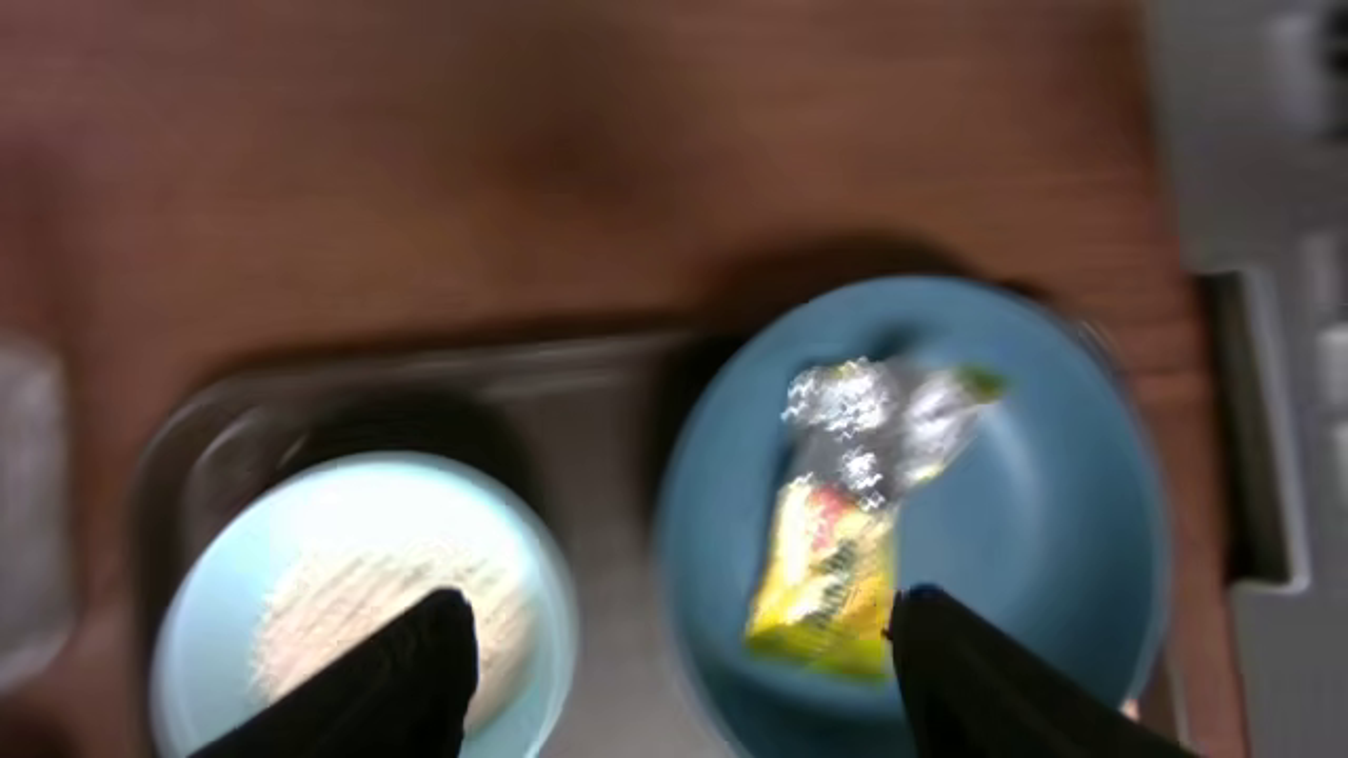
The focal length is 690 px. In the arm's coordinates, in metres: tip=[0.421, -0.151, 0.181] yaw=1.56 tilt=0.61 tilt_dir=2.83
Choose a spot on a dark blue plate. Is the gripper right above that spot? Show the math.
Dark blue plate: pixel (1033, 529)
Going straight down, the gripper lands at: (579, 518)
Gap right in the picture ≈ 0.194 m
Gap up in the picture ≈ -0.005 m
Picture right, in the arm's axes = (cos(yaw), sin(yaw)) = (cos(1.56), sin(1.56)) = (0.011, 1.000)
Picture up, in the arm's axes = (-sin(yaw), cos(yaw)) = (-1.000, 0.011)
Move = gap right * picture right + gap up * picture up = 0.194 * (0.011, 1.000) + (-0.005) * (-1.000, 0.011) = (0.007, 0.194) m
Goal = tip + move = (0.421, -0.151) + (0.007, 0.194) = (0.428, 0.043) m
Length of the move = sqrt(0.007^2 + 0.194^2) = 0.194 m
Lined up (within 0.02 m)? 0.194 >= 0.02, so no
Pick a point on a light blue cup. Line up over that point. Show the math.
Light blue cup: pixel (382, 497)
Going straight down, the gripper lands at: (579, 518)
Gap right in the picture ≈ -0.074 m
Gap up in the picture ≈ 0.008 m
Picture right, in the arm's axes = (cos(yaw), sin(yaw)) = (cos(1.56), sin(1.56)) = (0.011, 1.000)
Picture up, in the arm's axes = (-sin(yaw), cos(yaw)) = (-1.000, 0.011)
Move = gap right * picture right + gap up * picture up = -0.074 * (0.011, 1.000) + 0.008 * (-1.000, 0.011) = (-0.009, -0.074) m
Goal = tip + move = (0.421, -0.151) + (-0.009, -0.074) = (0.412, -0.225) m
Length of the move = sqrt((-0.009)^2 + (-0.074)^2) = 0.075 m
Lined up to begin with (within 0.02 m)? 0.075 >= 0.02, so no
